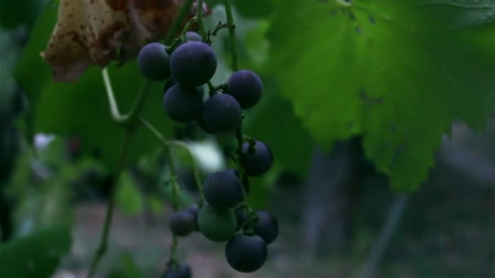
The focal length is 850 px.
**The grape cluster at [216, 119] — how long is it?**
about 72 mm

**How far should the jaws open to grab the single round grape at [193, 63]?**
about 13 mm

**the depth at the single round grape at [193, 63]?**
about 237 mm

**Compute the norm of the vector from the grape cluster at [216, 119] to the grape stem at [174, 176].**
about 72 mm

